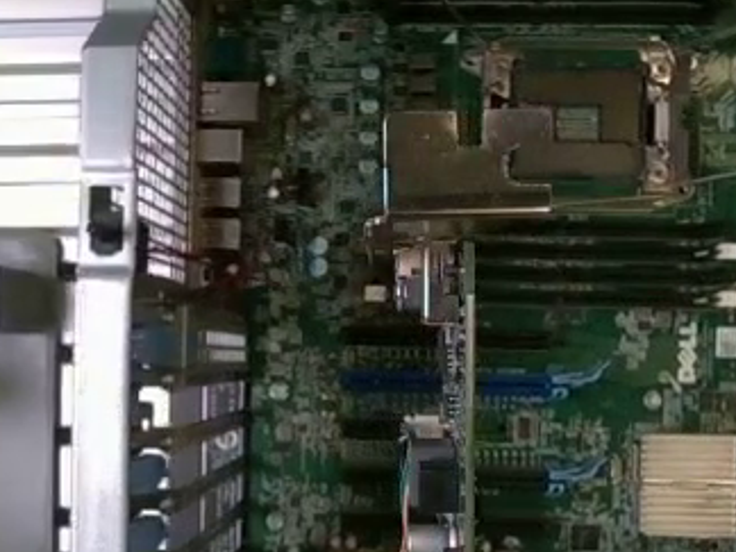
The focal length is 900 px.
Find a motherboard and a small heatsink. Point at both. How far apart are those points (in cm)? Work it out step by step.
Motherboard: pixel (698, 328), depth: about 39.2 cm
Small heatsink: pixel (691, 487), depth: about 38.9 cm
Offset in the image plane: about 7.0 cm
Depth offset = 39.2 - 38.9 = 0.3 cm
Total distance = sqrt(offset in the image plane^2 + depth offset^2) = sqrt(7.0^2 + 0.3^2) = 7.0 cm
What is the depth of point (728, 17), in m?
0.390
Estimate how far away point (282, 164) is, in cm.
40.2
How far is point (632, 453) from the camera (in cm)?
39.3
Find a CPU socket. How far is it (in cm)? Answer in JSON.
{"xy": [573, 123], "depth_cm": 39.4}
